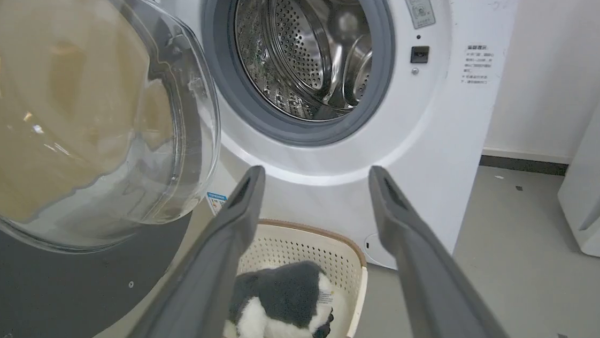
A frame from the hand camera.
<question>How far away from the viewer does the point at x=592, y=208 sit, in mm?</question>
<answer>roughly 517 mm</answer>
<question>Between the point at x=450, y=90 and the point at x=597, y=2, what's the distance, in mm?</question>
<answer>roughly 605 mm</answer>
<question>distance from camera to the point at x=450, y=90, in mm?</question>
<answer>roughly 325 mm</answer>
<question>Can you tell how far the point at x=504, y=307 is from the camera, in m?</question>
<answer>roughly 0.504 m</answer>
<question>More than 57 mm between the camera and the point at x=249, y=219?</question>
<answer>yes</answer>
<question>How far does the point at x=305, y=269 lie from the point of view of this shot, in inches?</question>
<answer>roughly 19.5 in</answer>
